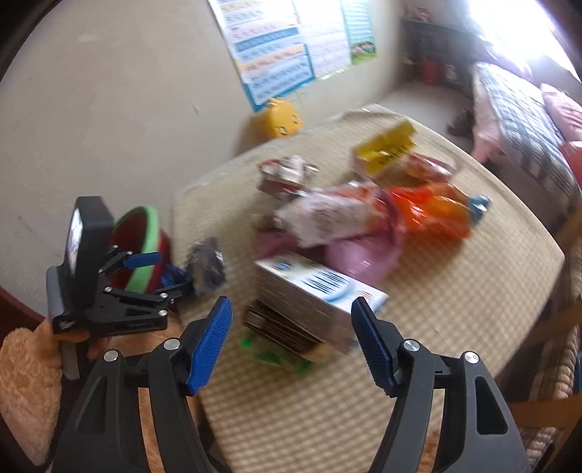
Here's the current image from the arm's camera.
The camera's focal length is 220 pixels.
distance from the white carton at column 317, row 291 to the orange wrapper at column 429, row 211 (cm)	14.4
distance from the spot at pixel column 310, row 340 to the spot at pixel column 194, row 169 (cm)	65.4
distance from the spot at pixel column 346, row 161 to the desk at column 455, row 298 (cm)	26.5
